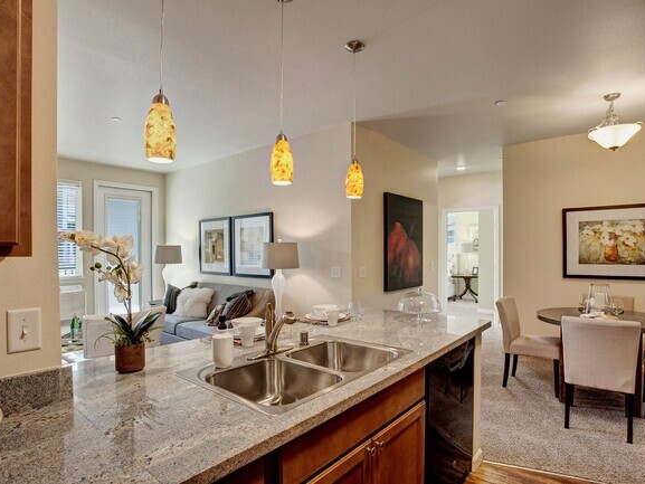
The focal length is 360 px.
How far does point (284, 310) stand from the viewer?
14.9 ft

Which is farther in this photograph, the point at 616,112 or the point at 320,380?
the point at 616,112

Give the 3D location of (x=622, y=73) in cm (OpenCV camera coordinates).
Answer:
(228, -128, 269)

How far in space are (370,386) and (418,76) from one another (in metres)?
2.40

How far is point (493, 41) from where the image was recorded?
7.58 ft

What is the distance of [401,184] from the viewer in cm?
465

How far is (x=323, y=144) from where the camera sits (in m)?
4.07

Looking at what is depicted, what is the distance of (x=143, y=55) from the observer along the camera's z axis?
2.53 m

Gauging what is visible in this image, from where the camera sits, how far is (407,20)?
2112mm

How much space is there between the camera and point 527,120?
371cm

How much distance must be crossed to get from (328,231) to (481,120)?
1.98m

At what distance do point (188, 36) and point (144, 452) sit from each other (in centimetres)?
230

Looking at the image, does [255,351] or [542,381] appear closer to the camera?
[255,351]

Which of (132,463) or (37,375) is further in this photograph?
(37,375)

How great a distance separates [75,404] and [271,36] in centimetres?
215

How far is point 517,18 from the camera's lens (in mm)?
2073

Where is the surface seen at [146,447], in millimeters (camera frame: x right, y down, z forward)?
(-430, 506, 910)

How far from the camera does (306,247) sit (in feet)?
13.9

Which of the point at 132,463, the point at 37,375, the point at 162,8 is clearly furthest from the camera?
the point at 162,8

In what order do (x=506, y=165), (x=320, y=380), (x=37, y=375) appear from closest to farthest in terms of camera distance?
(x=37, y=375)
(x=320, y=380)
(x=506, y=165)

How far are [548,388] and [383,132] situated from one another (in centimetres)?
312

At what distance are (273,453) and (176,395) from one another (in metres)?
0.42

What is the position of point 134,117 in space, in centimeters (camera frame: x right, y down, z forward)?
(-190, -126, 376)
